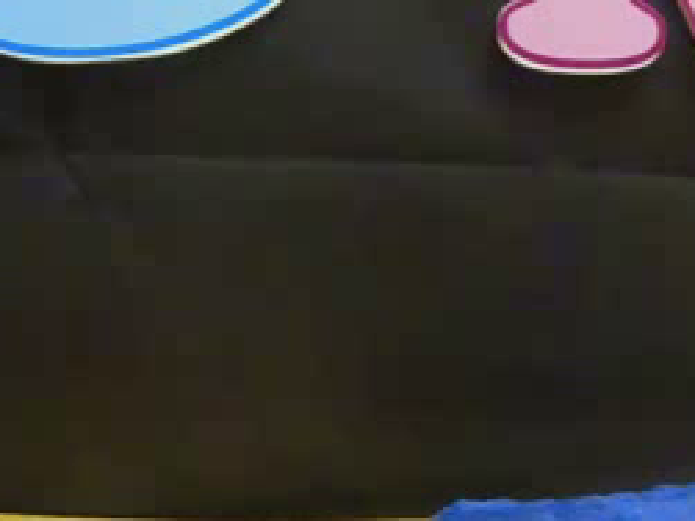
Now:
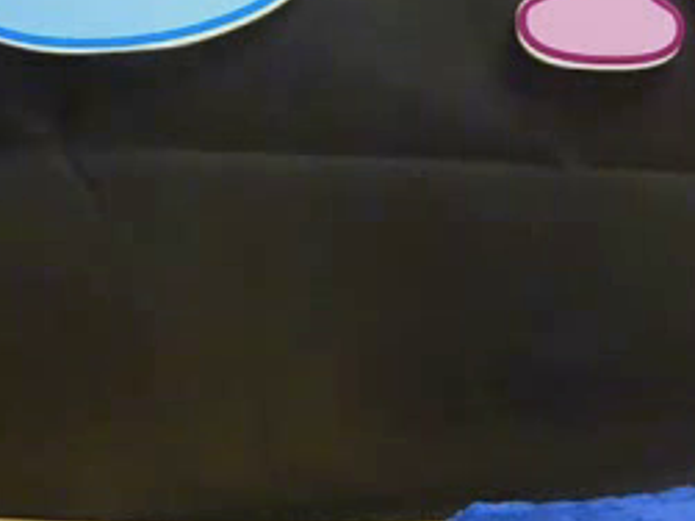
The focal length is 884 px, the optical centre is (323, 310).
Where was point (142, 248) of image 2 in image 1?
[135, 251]
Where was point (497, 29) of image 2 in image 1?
[479, 34]
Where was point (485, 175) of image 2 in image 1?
[470, 179]
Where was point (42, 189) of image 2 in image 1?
[38, 195]
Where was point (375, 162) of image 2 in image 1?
[360, 166]
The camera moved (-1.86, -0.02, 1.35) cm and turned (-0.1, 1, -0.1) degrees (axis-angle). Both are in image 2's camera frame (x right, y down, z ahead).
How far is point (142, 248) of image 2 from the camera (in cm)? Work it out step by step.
Match in image 1: (135, 251)
Lens distortion: too large to triangulate
Depth ≈ 55.6 cm
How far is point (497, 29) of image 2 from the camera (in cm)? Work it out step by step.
Match in image 1: (479, 34)
Lens distortion: too large to triangulate
Depth ≈ 53.6 cm
